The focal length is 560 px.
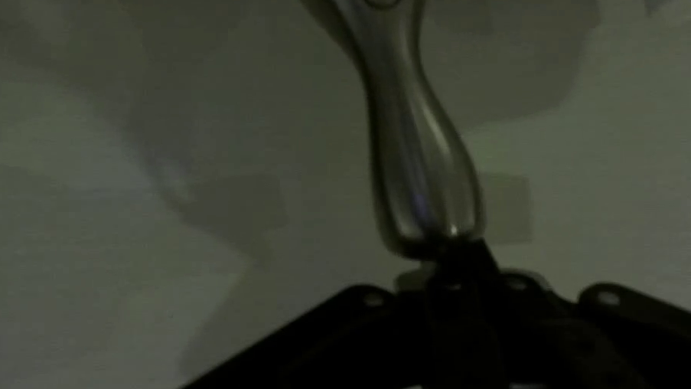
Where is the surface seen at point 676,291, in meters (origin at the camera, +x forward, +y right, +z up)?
(0.273, 0.163, -0.048)

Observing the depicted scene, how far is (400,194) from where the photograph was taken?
0.424 feet

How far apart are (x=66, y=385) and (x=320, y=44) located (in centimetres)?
18.6

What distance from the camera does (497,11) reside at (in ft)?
0.93

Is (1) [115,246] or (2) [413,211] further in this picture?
(1) [115,246]

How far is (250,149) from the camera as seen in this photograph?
0.845ft

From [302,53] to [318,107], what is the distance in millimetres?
27

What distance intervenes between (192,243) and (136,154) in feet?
0.15

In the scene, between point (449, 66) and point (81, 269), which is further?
point (449, 66)

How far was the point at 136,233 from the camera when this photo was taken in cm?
24.6

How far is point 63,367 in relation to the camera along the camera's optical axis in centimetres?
23.4

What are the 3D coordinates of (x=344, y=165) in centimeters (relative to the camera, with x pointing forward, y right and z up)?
(26.2, 0.0, 1.4)

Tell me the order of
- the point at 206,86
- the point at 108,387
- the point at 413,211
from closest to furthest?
the point at 413,211
the point at 108,387
the point at 206,86

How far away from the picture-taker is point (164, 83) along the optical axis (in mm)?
257

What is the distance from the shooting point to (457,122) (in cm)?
27.3

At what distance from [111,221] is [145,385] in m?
0.07

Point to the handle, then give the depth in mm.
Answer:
[424,184], 129 mm

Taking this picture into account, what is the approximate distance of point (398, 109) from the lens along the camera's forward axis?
13.9 cm
